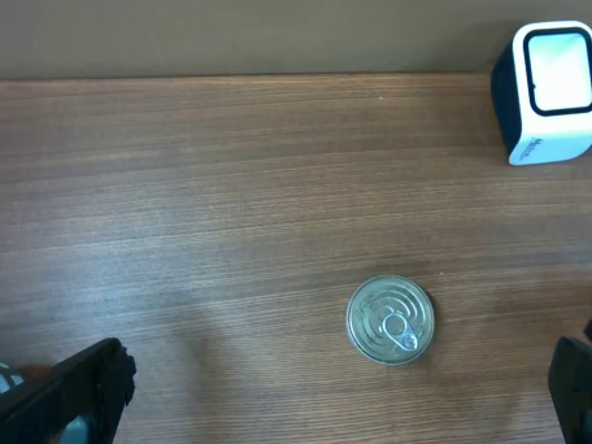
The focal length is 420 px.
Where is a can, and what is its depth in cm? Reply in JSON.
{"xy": [390, 320], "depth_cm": 36.0}
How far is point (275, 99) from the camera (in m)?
0.463
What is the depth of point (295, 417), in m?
0.359
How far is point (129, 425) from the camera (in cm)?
34.9
